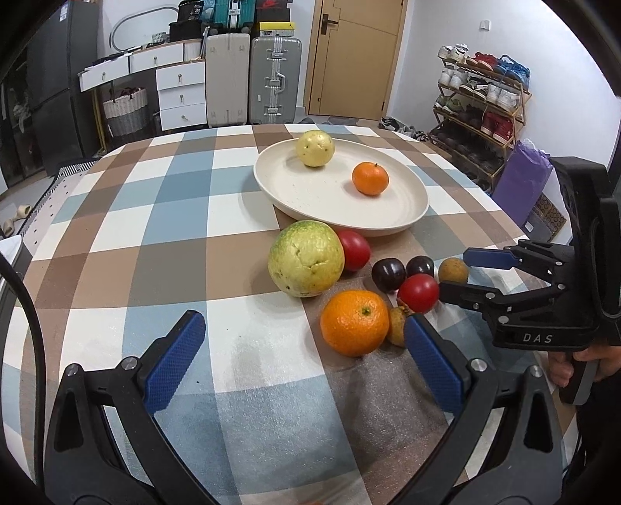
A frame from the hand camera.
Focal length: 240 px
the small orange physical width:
4.7cm
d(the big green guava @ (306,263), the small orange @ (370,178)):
17.4cm
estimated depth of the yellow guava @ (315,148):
29.5cm
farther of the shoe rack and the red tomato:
the shoe rack
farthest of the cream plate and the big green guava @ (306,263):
the cream plate
